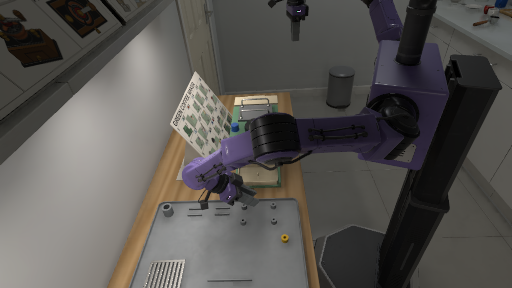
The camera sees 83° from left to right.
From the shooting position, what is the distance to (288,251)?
2.823ft

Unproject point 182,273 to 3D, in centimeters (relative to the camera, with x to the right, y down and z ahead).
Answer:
(-20.7, 36.5, 81.8)

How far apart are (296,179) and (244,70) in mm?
2151

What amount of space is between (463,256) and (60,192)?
1.973 metres

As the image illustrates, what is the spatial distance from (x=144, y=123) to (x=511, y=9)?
108.81 inches

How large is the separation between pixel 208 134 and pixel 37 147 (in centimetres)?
61.7

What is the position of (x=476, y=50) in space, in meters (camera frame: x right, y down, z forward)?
(1.464, -0.621, 1.928)

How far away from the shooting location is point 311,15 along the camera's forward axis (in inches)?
105.82

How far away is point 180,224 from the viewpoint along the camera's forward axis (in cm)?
96.2

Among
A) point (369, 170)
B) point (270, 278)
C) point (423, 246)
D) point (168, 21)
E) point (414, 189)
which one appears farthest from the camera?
point (369, 170)

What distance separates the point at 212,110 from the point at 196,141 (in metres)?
0.258

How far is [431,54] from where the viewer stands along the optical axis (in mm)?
821

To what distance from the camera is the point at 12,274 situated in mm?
531

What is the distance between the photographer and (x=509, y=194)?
1.706 m

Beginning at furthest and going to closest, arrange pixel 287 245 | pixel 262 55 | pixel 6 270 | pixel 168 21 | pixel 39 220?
1. pixel 262 55
2. pixel 168 21
3. pixel 287 245
4. pixel 39 220
5. pixel 6 270

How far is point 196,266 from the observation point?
84.2 cm

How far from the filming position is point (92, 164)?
2.562 ft

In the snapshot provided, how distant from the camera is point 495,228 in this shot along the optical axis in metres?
1.776

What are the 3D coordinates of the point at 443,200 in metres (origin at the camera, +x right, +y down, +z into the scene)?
(0.595, 0.179, 0.922)

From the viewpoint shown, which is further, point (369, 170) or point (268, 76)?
point (268, 76)

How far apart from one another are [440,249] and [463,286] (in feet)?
0.707

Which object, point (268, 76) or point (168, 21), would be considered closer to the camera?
point (168, 21)

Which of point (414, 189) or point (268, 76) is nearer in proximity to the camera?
point (414, 189)
